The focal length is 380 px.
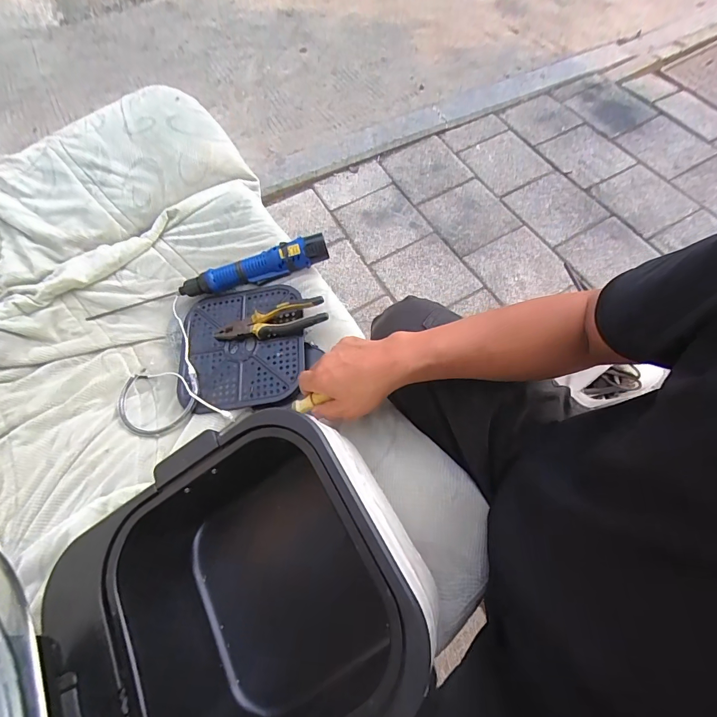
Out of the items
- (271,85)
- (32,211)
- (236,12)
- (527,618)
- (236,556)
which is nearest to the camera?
(527,618)

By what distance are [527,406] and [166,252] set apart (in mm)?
671

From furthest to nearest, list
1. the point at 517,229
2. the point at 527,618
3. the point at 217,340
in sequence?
the point at 517,229, the point at 217,340, the point at 527,618

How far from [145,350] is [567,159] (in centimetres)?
140.2

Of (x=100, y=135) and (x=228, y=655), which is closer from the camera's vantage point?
(x=228, y=655)

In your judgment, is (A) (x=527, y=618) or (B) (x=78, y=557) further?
(B) (x=78, y=557)

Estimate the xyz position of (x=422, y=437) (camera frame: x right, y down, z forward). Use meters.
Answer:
(0.086, 0.107, 0.517)

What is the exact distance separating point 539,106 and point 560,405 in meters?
1.374

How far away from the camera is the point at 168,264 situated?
0.710 m

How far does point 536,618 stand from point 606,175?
139.1 cm

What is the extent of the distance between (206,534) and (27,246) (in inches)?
24.88

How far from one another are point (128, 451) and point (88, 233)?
0.425 metres

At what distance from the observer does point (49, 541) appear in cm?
49.2

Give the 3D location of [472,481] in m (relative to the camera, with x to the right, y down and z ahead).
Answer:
(0.144, 0.156, 0.484)

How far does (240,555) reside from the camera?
48.2cm

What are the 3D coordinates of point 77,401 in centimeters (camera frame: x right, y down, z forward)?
(-45.0, 6.9, 61.4)

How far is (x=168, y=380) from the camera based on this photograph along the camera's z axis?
640 millimetres

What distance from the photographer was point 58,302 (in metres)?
0.669

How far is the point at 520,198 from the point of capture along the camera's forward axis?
1.214 metres

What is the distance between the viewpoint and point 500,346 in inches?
16.33

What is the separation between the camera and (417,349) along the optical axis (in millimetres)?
427

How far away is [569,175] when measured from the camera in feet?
4.124

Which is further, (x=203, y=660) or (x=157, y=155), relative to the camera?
(x=157, y=155)
